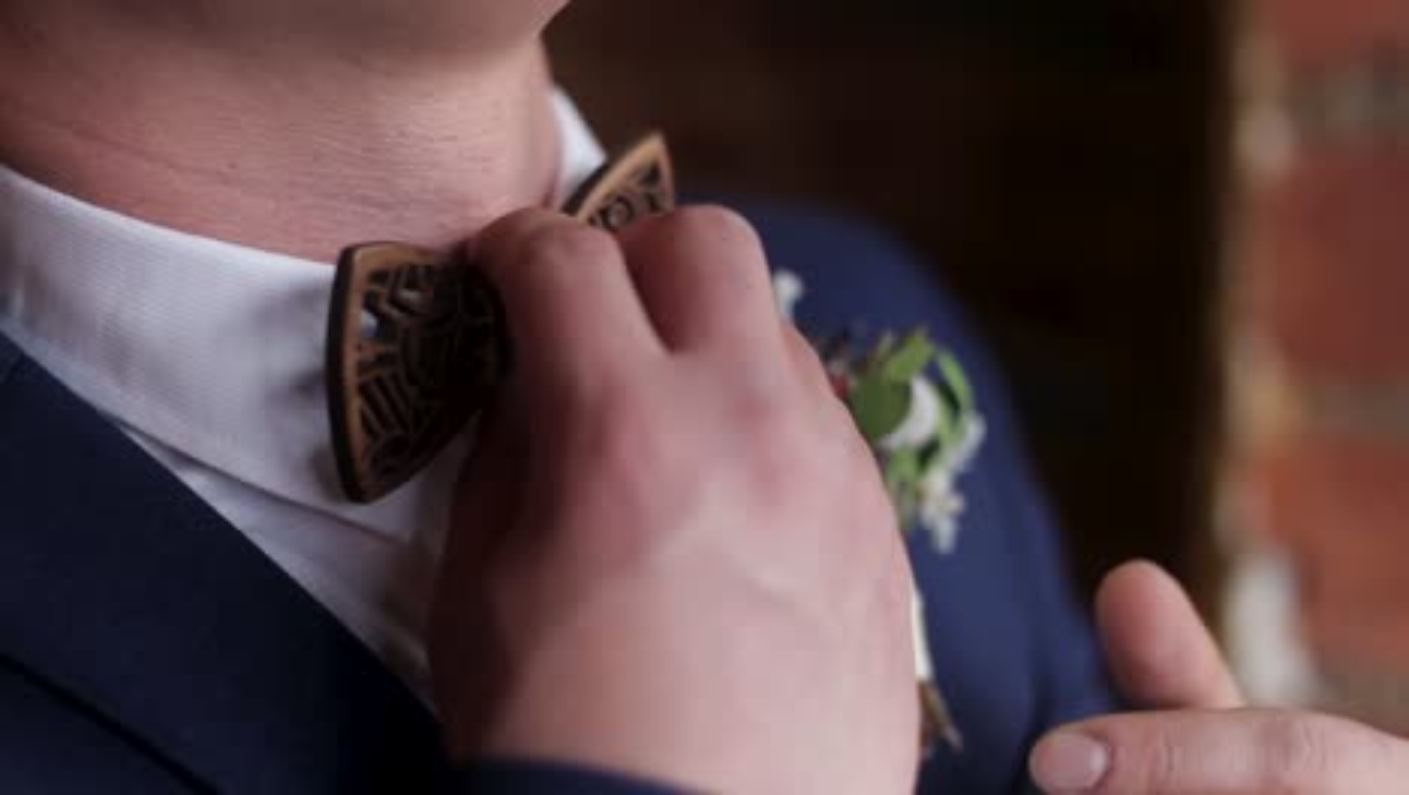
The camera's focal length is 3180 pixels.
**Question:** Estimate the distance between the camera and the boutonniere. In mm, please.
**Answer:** 678

